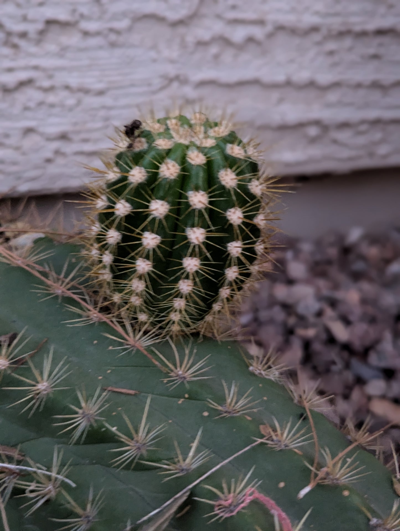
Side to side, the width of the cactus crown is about 2.7 inches.
